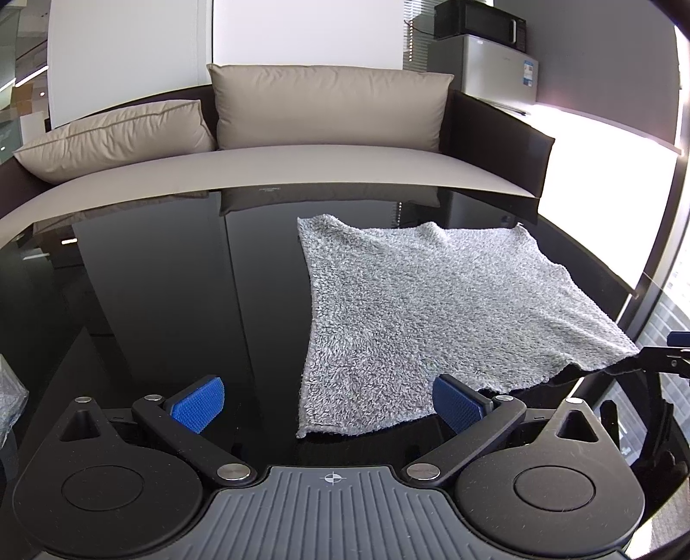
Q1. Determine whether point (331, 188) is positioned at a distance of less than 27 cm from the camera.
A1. Nope.

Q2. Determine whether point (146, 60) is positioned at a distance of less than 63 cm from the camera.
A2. Nope.

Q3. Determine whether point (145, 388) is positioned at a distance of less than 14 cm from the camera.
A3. Nope.

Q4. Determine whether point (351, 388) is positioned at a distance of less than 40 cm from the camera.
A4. Yep.

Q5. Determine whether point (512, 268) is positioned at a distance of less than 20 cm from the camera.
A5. Nope.

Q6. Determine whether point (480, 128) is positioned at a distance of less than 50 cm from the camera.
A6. Nope.

